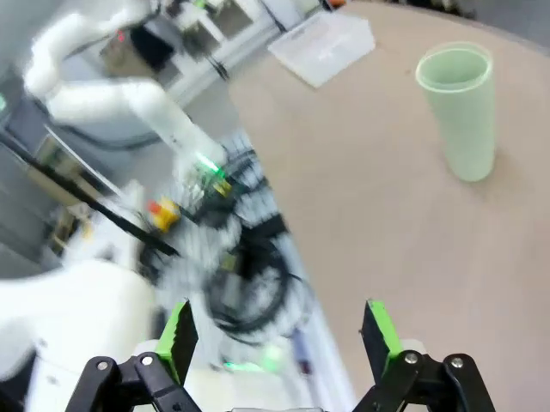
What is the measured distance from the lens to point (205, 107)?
11.516 feet

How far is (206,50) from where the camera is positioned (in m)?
3.592

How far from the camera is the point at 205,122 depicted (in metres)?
3.221

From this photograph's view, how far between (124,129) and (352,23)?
3720 millimetres

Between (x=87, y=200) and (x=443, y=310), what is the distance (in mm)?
641

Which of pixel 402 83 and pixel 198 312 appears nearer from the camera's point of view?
pixel 402 83

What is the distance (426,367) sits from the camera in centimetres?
8.9

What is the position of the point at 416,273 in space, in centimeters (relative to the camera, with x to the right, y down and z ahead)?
(16.9, 6.7, 34.5)

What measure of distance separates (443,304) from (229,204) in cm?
62.5

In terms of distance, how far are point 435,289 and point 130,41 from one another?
4.024 metres

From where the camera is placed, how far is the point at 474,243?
12.56 inches

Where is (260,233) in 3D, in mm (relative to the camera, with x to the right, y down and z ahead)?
(-33, 36, 721)

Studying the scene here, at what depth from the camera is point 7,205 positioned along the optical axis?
7.290 ft

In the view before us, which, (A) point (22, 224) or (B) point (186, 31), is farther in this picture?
(B) point (186, 31)

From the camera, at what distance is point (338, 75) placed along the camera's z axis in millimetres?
677

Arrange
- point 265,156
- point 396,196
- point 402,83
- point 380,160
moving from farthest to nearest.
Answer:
point 265,156 → point 402,83 → point 380,160 → point 396,196

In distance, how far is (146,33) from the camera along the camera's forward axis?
3.076 metres
